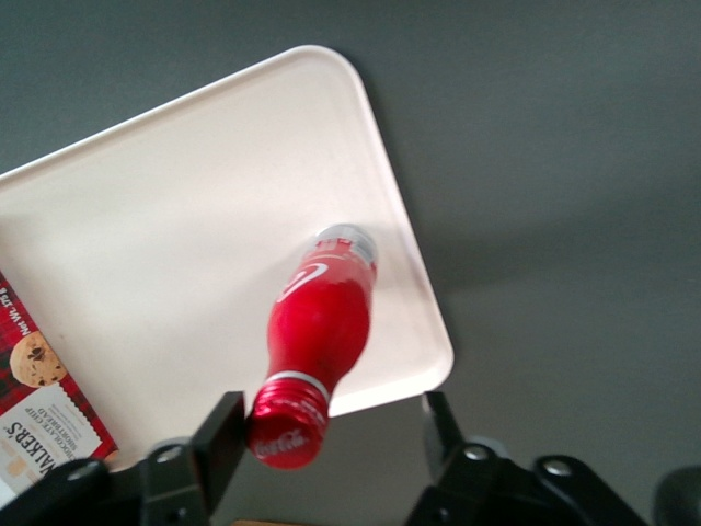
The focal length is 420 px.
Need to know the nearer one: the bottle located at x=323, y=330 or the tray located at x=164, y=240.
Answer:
bottle
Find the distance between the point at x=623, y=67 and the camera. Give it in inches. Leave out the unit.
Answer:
10.4
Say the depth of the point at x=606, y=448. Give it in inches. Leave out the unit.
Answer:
14.0
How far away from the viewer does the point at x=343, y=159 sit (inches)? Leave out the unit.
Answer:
11.5
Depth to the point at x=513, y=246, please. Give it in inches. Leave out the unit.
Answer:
12.0
